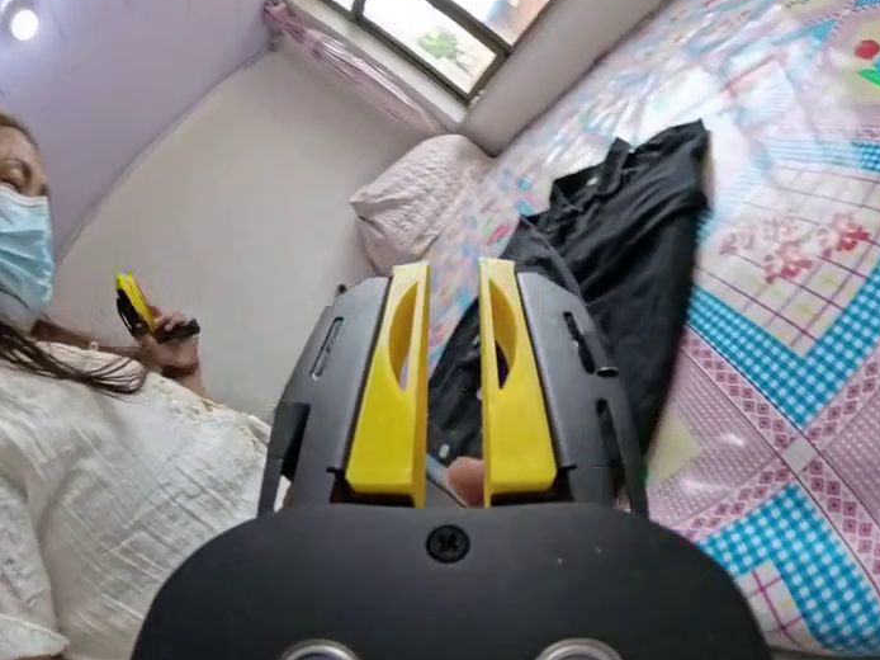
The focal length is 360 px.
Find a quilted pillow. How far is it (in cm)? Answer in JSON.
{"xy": [403, 212], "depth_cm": 248.1}
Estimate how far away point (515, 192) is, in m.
1.40
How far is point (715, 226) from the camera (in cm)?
36.2
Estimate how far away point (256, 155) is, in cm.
255.8
